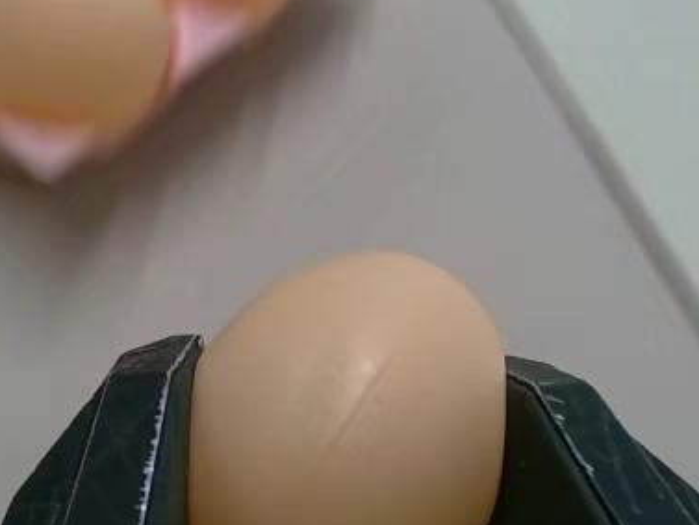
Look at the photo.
Input: distance from camera to pixel (58, 453)?
Output: Somewhere near 2.6 in.
Input: distance from camera to the loose egg near (347, 433)?
Output: Somewhere near 2.9 in.
Input: distance from camera to pixel (208, 238)?
Output: Somewhere near 6.0 in.
Input: distance from camera to pixel (147, 49)?
Output: Somewhere near 5.0 in.
